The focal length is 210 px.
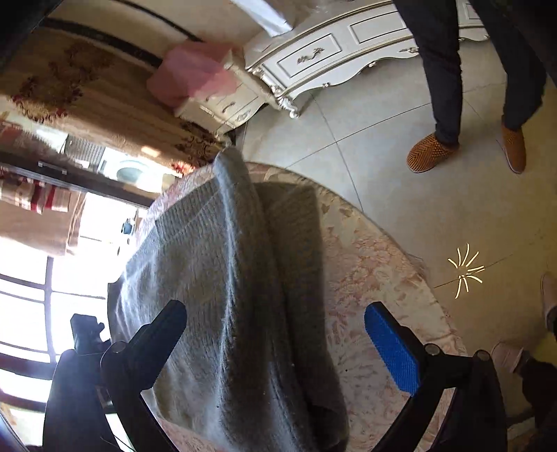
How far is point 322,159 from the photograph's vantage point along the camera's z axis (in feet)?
3.34

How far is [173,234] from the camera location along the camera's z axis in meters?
0.22

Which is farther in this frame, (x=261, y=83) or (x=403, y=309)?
(x=261, y=83)

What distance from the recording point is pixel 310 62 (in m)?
0.82

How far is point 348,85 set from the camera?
97.7 cm

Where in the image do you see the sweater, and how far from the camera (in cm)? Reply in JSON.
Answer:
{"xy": [209, 278], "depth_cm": 17.9}

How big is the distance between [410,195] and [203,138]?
1.28 m

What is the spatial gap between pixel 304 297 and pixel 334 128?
110.8cm

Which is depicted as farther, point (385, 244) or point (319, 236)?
point (319, 236)

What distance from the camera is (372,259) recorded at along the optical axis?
0.442ft

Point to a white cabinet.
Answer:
[347, 52]

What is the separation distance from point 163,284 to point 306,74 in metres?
1.20

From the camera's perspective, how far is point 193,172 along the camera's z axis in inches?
11.82

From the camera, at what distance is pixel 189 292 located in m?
0.19

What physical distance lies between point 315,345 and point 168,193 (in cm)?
33.9

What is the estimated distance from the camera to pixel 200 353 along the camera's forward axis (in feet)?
0.54

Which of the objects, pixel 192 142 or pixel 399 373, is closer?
pixel 399 373

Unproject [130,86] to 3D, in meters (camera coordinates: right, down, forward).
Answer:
(-0.914, -0.973, 0.845)

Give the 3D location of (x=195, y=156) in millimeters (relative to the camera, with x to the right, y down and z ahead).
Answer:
(-483, -507, 1164)
